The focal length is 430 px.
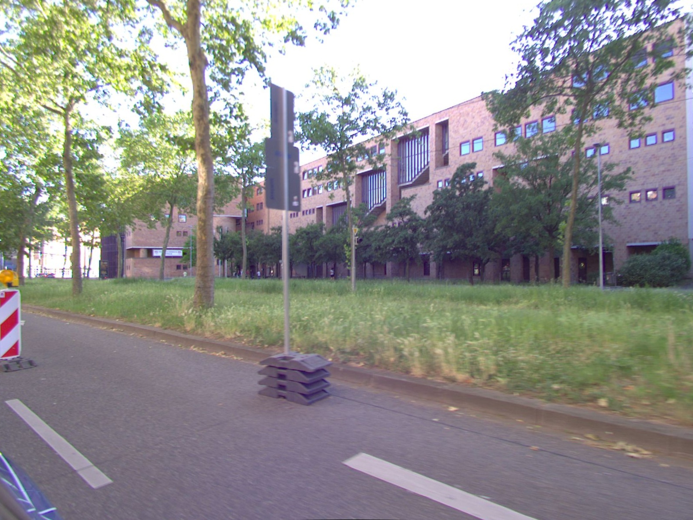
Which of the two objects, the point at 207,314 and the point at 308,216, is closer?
the point at 207,314

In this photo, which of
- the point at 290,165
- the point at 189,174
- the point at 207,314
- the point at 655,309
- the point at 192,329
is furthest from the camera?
the point at 189,174

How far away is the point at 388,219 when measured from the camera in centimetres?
3573

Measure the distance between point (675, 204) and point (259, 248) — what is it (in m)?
37.1

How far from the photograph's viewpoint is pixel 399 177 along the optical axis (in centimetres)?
6095

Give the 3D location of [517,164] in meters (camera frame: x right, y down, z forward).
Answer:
(11.33, -6.10, 28.32)

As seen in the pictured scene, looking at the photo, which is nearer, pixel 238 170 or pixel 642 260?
pixel 238 170

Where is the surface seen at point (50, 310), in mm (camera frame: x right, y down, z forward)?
(-10504, 1734, 15557)

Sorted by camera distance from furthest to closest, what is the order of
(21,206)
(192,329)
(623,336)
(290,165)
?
1. (21,206)
2. (192,329)
3. (623,336)
4. (290,165)

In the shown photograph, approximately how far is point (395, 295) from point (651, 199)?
28.7 meters

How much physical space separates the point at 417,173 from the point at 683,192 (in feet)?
101

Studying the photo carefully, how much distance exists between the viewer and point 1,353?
8.14m

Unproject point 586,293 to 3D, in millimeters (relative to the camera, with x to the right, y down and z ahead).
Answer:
(8593, 1146, 15324)

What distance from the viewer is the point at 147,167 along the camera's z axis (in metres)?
41.0

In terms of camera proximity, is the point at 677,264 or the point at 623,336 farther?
the point at 677,264

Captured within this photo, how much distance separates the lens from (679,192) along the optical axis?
32929 millimetres

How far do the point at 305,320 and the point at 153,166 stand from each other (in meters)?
38.6

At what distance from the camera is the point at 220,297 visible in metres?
13.4

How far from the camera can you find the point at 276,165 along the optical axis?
4.96m

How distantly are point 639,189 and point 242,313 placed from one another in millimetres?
36991

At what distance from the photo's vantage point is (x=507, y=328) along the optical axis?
6.69 meters

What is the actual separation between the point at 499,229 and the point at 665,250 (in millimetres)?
14678

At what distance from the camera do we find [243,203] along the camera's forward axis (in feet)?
106
